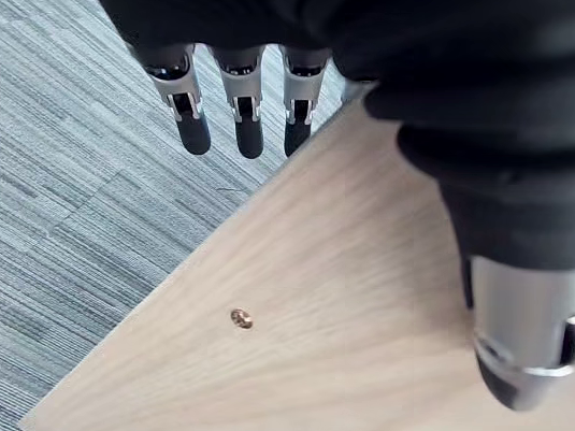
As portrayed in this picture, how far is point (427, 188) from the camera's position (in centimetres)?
6.9

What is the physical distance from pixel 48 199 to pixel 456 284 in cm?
84.7

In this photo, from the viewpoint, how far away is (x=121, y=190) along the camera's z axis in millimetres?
830

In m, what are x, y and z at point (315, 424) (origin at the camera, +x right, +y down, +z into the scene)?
(0.010, 0.075, 0.118)

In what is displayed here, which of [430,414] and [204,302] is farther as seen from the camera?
[204,302]

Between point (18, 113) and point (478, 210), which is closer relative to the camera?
point (478, 210)

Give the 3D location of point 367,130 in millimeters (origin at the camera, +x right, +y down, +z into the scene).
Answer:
(17, -18, 71)

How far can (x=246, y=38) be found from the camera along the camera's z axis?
61mm

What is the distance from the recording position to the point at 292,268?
91mm

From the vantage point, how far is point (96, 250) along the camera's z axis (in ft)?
2.352

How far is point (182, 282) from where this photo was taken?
0.133 m

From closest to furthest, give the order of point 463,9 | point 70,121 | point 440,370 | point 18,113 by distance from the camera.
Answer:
1. point 463,9
2. point 440,370
3. point 18,113
4. point 70,121

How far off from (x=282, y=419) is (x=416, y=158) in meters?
0.117

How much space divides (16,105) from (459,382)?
3.331ft

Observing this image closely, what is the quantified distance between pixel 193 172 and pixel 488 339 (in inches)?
40.55

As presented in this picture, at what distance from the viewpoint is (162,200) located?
2.934ft

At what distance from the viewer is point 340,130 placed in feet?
0.241

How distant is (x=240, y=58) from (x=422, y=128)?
0.093 metres

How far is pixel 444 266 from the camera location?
2.93 inches

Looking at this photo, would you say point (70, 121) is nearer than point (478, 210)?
No

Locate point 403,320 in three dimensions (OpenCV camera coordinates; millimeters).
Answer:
(30, 27, 84)

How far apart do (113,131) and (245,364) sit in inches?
37.91

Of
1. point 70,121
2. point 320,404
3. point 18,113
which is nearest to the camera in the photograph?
point 320,404
